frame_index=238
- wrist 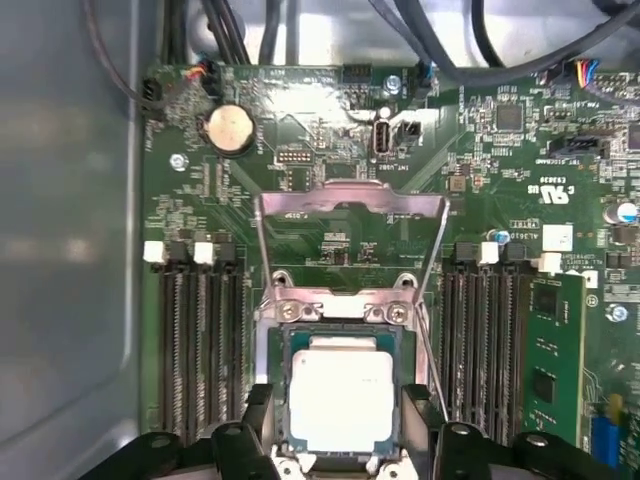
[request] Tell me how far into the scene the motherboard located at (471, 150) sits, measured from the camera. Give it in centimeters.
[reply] Relative to the camera, the motherboard located at (471, 150) sits at a depth of 17.5 centimeters.
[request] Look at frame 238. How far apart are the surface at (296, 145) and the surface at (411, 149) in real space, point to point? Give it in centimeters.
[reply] As the crow flies, the surface at (296, 145) to the surface at (411, 149) is 5.1 centimeters.
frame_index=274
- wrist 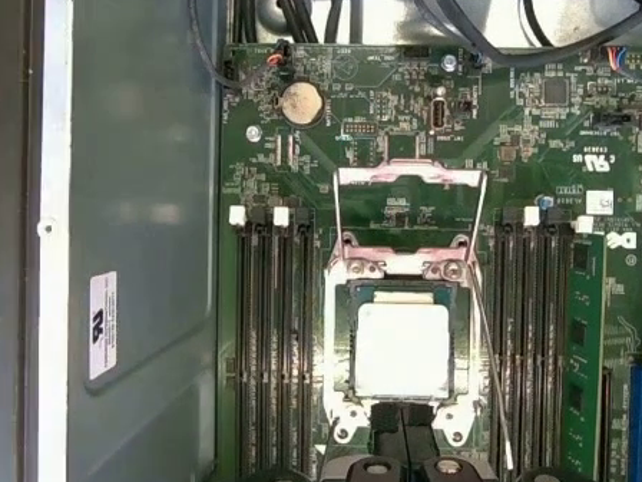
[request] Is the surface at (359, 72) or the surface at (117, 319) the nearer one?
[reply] Out of the surface at (359, 72) and the surface at (117, 319), closest to the camera is the surface at (117, 319).
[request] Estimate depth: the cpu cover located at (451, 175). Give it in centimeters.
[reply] The range from the camera to the cpu cover located at (451, 175) is 26.7 centimeters.
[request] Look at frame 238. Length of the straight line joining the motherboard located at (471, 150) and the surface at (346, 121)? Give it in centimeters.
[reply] Measured in 3D, the distance from the motherboard located at (471, 150) to the surface at (346, 121) is 5.7 centimeters.
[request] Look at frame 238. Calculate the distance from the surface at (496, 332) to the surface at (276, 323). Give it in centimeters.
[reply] A straight line from the surface at (496, 332) to the surface at (276, 323) would be 9.6 centimeters long.
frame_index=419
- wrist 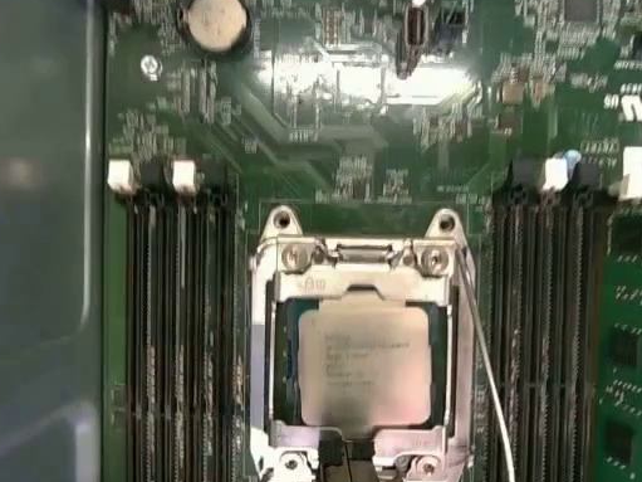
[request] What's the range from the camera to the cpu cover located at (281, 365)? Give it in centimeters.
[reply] The estimated depth of the cpu cover located at (281, 365) from the camera is 16.7 centimeters.
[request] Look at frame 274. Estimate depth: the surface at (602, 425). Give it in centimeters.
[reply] The camera depth at the surface at (602, 425) is 26.7 centimeters.
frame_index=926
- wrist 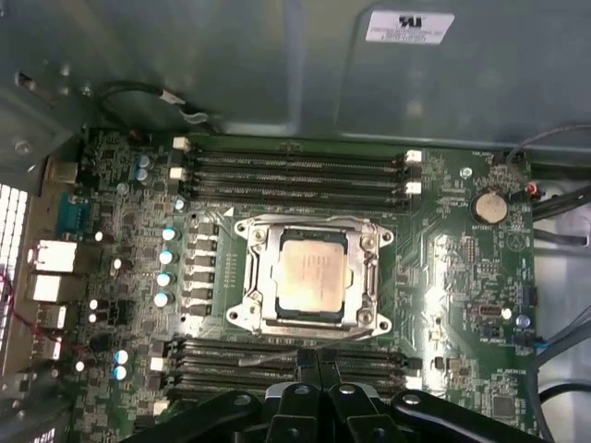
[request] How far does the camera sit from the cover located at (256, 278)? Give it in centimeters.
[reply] From the lens, the cover located at (256, 278) is about 23.0 centimeters away.
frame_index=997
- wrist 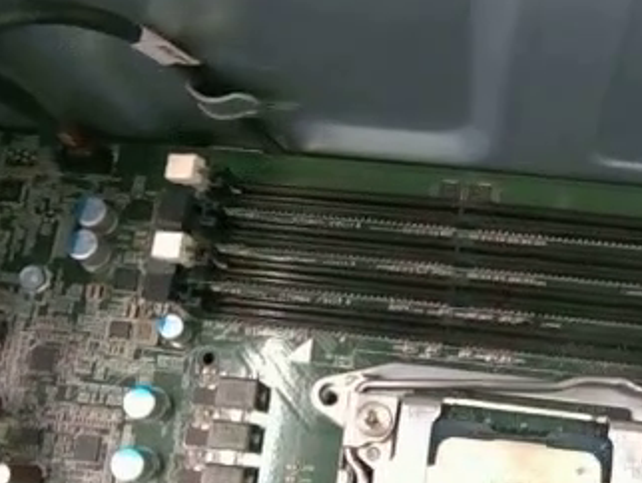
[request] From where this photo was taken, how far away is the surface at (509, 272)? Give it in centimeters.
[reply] The surface at (509, 272) is at a depth of 19.5 centimeters.
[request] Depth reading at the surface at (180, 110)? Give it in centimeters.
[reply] The camera depth at the surface at (180, 110) is 20.7 centimeters.
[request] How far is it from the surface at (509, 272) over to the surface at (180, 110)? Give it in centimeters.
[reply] The distance separating the surface at (509, 272) and the surface at (180, 110) is roughly 9.2 centimeters.
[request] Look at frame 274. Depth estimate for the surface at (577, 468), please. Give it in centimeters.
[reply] The photo places the surface at (577, 468) at a depth of 25.4 centimeters.
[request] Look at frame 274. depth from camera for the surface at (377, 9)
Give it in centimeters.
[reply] The distance between the camera and the surface at (377, 9) comes out to 28.4 centimeters.
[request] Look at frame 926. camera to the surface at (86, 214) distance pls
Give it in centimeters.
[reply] The surface at (86, 214) appears at a camera distance of 23.9 centimeters.
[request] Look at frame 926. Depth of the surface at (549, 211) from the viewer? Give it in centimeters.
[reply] The z-distance from the camera to the surface at (549, 211) is 24.9 centimeters.
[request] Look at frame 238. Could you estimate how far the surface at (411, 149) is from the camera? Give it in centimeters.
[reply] The camera sees the surface at (411, 149) at a depth of 17.6 centimeters.
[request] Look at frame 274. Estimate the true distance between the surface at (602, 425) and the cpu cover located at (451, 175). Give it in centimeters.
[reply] As the crow flies, the surface at (602, 425) to the cpu cover located at (451, 175) is 14.0 centimeters.
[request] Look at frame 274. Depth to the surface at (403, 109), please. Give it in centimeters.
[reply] The camera is separated from the surface at (403, 109) by 27.2 centimeters.
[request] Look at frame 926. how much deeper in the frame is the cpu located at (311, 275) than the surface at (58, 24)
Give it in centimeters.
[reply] From the camera, the cpu located at (311, 275) is more distant than the surface at (58, 24) by 7.5 centimeters.
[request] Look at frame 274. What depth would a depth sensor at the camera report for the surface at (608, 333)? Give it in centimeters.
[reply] From where the picture was taken, the surface at (608, 333) is about 26.8 centimeters away.
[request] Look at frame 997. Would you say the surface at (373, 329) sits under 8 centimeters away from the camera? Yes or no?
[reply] no
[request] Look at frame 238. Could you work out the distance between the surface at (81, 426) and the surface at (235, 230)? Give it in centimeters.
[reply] Straight-line distance, the surface at (81, 426) to the surface at (235, 230): 9.4 centimeters.
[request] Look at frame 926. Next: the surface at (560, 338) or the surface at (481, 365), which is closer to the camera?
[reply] Comparing how far the surface at (560, 338) and the surface at (481, 365) are from the camera, the nearer is the surface at (560, 338).
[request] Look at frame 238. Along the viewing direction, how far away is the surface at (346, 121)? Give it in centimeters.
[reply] The distance from the camera to the surface at (346, 121) is 17.6 centimeters.
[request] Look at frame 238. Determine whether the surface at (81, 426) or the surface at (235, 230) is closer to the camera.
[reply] Between the surface at (81, 426) and the surface at (235, 230), the one that comes first in depth is the surface at (81, 426).
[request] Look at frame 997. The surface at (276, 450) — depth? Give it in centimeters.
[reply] The camera is separated from the surface at (276, 450) by 19.3 centimeters.
